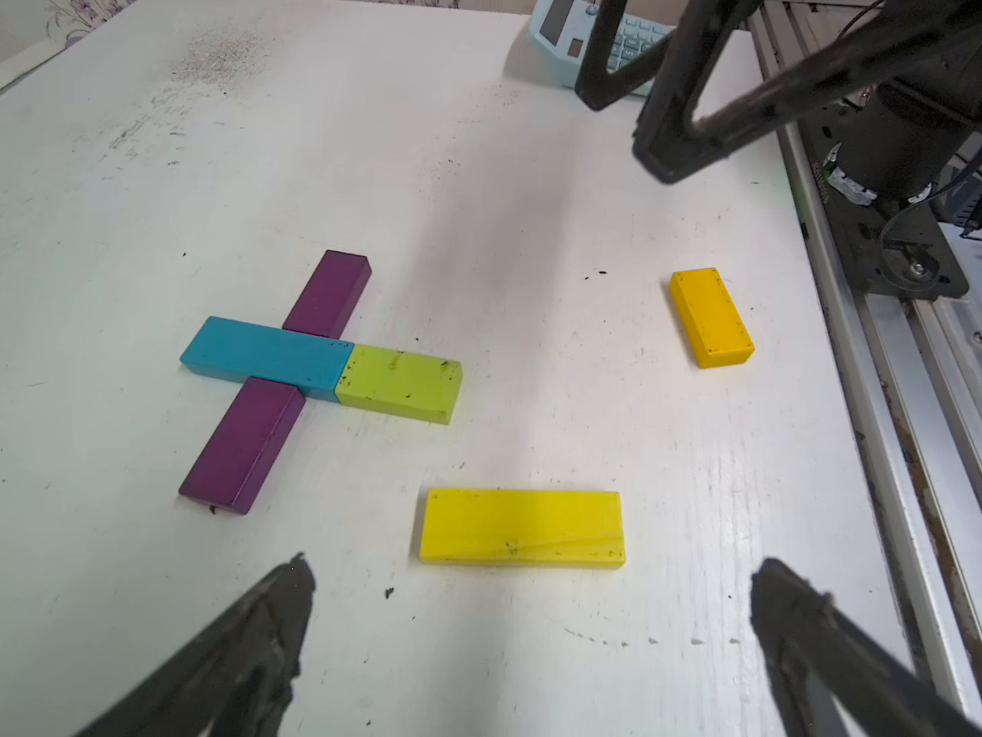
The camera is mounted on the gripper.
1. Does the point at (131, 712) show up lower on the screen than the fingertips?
Yep
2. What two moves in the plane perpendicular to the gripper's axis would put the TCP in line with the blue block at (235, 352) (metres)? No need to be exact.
Left by 0.16 metres and down by 0.04 metres
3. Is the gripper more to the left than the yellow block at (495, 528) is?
Nope
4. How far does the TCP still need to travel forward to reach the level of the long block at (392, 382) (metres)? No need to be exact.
About 0.14 metres
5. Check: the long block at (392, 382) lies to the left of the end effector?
Yep
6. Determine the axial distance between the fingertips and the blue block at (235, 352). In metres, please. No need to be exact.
About 0.15 metres
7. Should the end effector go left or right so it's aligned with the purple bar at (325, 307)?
Left
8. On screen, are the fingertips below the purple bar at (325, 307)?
Yep
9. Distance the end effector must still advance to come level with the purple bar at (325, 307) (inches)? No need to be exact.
About 7 inches
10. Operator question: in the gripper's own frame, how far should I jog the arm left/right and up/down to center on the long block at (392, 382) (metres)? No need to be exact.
Left by 0.07 metres and down by 0.04 metres
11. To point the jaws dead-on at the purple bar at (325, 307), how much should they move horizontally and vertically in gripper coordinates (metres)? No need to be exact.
Left by 0.12 metres and down by 0.02 metres
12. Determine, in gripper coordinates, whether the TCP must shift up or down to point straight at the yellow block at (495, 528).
Down
